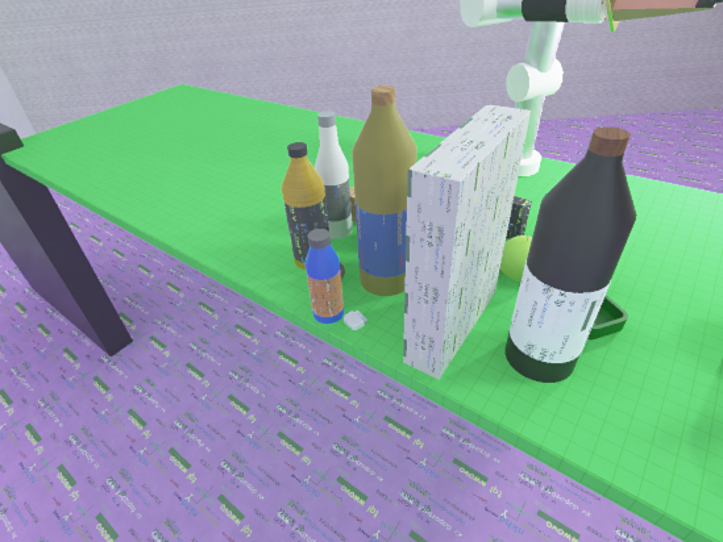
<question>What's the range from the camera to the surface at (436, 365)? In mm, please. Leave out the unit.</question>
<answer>565</answer>
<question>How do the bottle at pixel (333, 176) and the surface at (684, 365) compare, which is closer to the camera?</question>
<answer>surface at (684, 365)</answer>
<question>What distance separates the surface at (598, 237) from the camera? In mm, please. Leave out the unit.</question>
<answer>428</answer>
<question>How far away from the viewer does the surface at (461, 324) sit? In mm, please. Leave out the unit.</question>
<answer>584</answer>
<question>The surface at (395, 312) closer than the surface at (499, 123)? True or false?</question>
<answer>False</answer>
